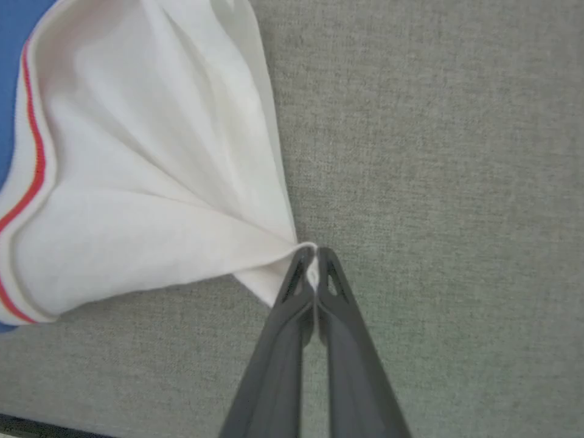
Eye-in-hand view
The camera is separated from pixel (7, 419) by 12.2 centimetres.
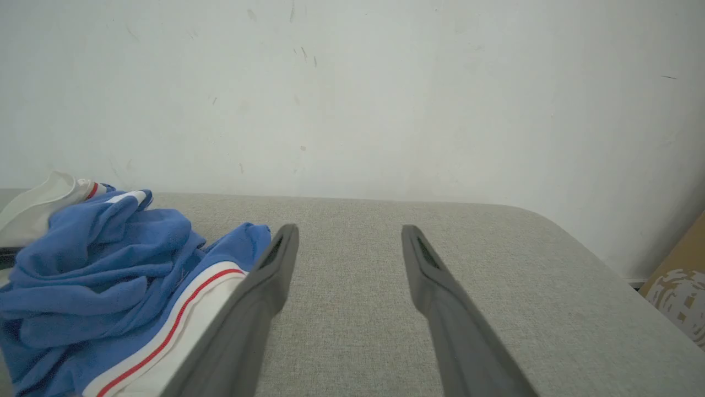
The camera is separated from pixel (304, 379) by 19.0 centimetres.
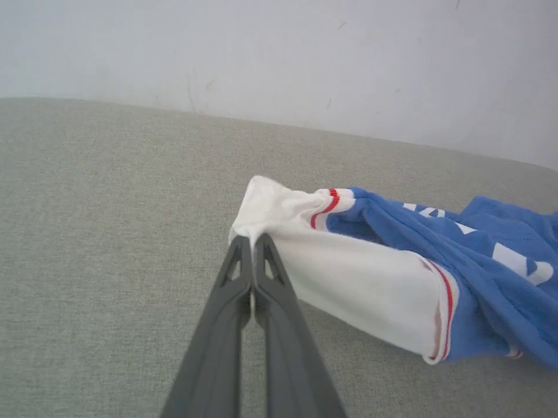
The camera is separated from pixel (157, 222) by 23.4 centimetres.
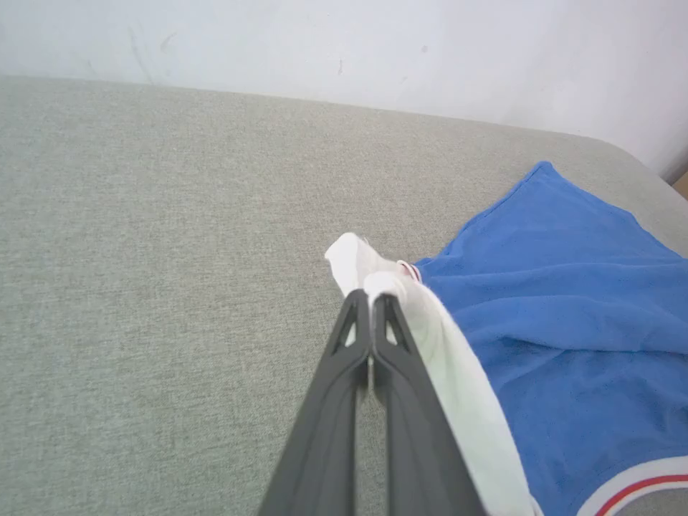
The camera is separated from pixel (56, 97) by 32.1 centimetres.
